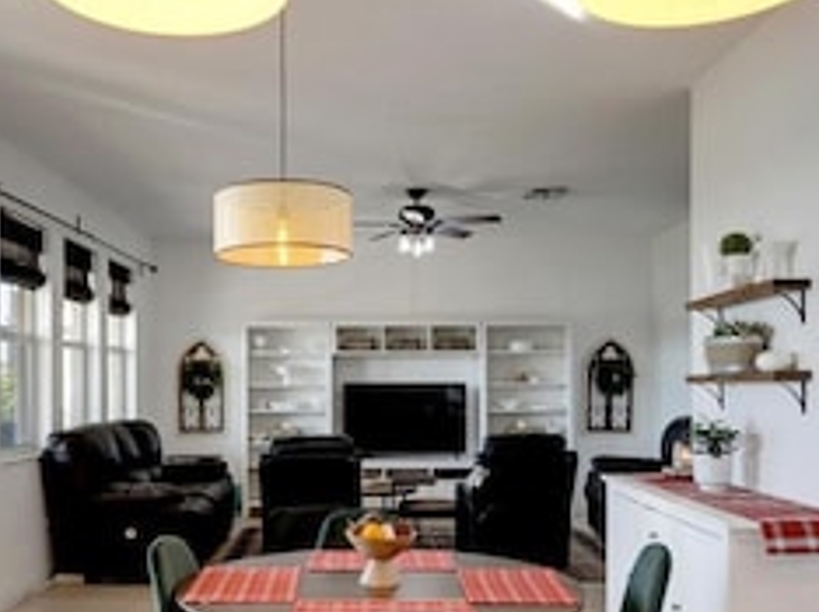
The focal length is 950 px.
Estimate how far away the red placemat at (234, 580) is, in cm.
272.5
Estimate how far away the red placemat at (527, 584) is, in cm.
268.8
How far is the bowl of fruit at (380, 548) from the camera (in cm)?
271.7
